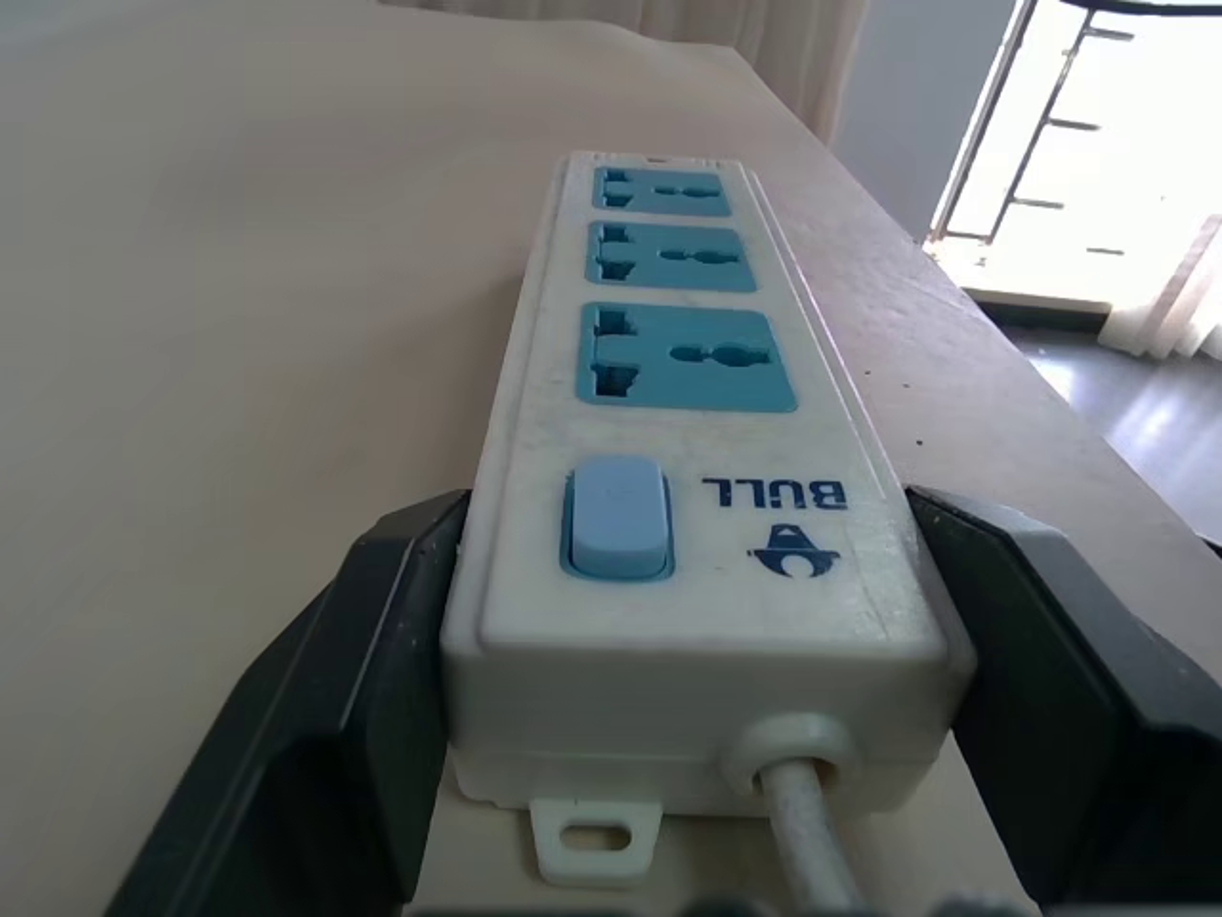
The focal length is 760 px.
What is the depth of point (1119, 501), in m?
0.166
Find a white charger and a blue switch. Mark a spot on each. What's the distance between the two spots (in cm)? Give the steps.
White charger: at (697, 597), depth ~ 8.2 cm
Blue switch: at (617, 507), depth ~ 8.8 cm
Difference in the image plane ~ 1.3 cm
Depth difference = 8.8 - 8.2 = 0.6 cm
Total distance = sqrt(difference in the image plane**2 + depth difference**2) = sqrt(1.3**2 + 0.6**2) = 1.4 cm
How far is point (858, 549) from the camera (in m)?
0.089
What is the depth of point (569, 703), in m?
0.081
